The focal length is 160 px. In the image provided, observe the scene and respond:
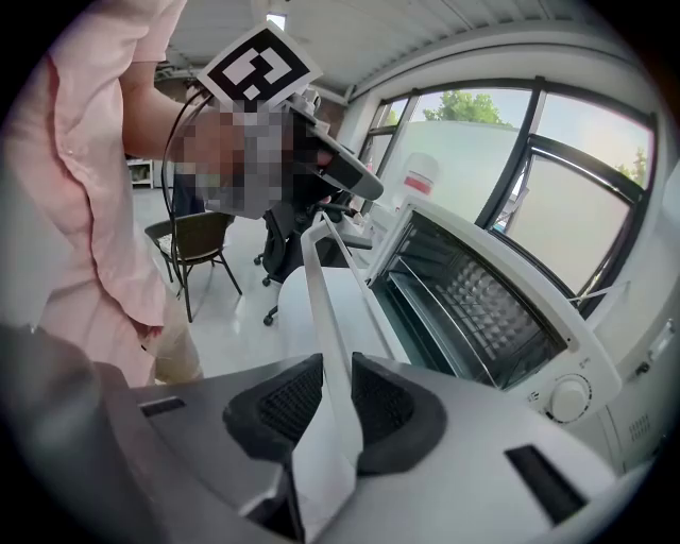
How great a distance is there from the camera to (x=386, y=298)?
1.309 feet

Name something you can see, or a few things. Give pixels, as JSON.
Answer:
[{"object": "white door handle", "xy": [324, 309]}, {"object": "knob", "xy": [571, 398]}]

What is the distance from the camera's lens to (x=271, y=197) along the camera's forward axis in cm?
13.1

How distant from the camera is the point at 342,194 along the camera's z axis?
1.264 metres

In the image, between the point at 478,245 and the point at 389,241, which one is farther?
the point at 389,241

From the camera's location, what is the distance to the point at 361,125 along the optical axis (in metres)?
2.199

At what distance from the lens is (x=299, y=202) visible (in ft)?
0.569

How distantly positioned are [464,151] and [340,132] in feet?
9.287

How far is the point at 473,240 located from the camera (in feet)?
0.571

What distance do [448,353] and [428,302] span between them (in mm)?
145

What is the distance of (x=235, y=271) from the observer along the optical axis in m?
1.192

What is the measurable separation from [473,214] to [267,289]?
172.4 cm

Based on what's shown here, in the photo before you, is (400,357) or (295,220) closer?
(400,357)

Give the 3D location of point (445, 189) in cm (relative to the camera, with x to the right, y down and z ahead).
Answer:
(97.9, -78.8, 121.9)

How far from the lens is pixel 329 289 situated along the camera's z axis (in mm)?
411

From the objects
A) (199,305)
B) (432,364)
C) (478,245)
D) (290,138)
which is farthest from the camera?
(199,305)

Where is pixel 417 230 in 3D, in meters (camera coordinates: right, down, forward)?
(0.165, -0.096, 0.316)

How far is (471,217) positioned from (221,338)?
1940 millimetres
